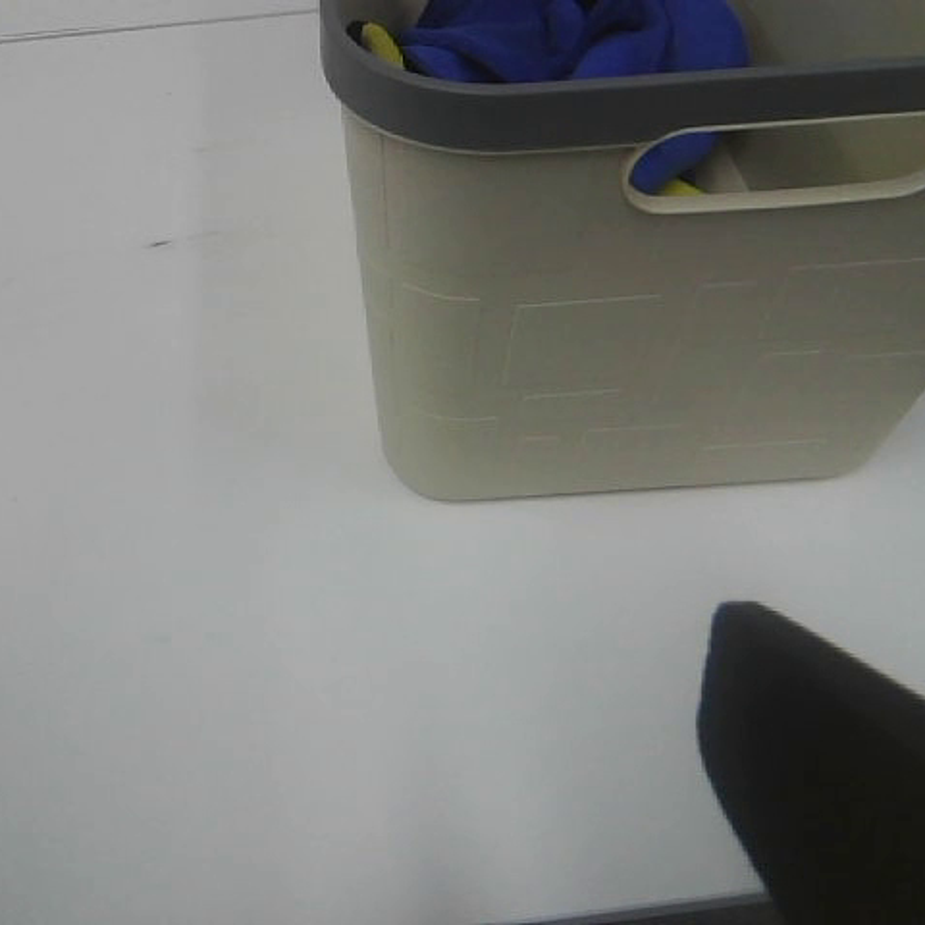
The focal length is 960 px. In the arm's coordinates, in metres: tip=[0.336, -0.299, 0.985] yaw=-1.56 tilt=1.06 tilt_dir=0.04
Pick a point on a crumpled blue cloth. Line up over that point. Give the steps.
Crumpled blue cloth: pixel (577, 37)
Going straight down, the gripper lands: below the picture
Offset right in the picture: about 0.123 m
Offset up in the picture: about 0.398 m
Picture right, in the arm's axes = (cos(yaw), sin(yaw)) = (cos(-1.56), sin(-1.56)) = (0.011, -1.000)
Picture up, in the arm's axes = (-sin(yaw), cos(yaw)) = (1.000, 0.011)
Move = offset right * picture right + offset up * picture up = 0.123 * (0.011, -1.000) + 0.398 * (1.000, 0.011) = (0.399, -0.119) m
Goal = tip + move = (0.336, -0.299) + (0.399, -0.119) = (0.735, -0.418) m
Length of the move = sqrt(0.399^2 + (-0.119)^2) = 0.416 m
Lined up before the move (within 0.02 m)? 0.416 >= 0.02, so no
